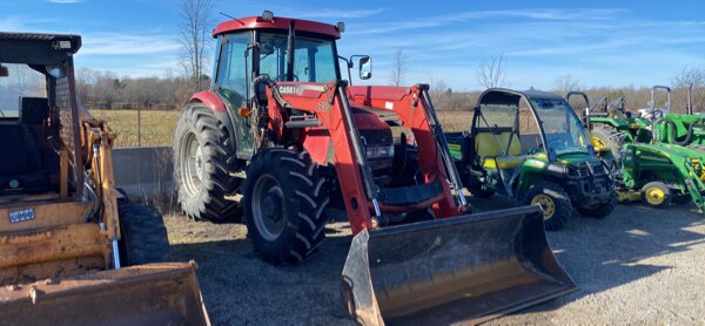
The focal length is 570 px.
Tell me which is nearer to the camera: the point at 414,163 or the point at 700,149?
the point at 414,163

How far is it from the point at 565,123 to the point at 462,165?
5.53 ft

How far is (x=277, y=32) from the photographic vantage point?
687 centimetres

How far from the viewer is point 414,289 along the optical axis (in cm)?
462

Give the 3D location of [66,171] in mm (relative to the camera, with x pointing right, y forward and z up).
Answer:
(-2300, 4566, -71)

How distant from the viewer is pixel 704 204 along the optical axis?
8.74 metres

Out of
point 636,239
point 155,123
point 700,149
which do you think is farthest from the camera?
point 155,123

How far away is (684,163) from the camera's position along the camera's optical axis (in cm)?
909

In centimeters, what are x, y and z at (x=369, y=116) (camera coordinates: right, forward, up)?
(18, 613, 50)

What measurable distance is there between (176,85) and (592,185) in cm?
1791

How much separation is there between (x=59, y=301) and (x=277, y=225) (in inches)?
107

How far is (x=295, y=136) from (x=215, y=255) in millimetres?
1589

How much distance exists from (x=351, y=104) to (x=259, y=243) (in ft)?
6.26

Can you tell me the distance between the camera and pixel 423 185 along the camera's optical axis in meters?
5.66

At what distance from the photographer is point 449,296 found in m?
4.66

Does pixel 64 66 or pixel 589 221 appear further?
pixel 589 221

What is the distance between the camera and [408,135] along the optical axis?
6844 mm

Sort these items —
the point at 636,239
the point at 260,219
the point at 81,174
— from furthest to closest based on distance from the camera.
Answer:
the point at 636,239 > the point at 260,219 > the point at 81,174

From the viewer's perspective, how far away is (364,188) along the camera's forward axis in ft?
16.7

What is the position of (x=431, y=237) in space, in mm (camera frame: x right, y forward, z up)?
(661, 4730, -621)

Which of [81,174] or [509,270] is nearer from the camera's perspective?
[81,174]

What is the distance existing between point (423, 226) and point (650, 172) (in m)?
7.04

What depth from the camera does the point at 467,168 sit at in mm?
9055
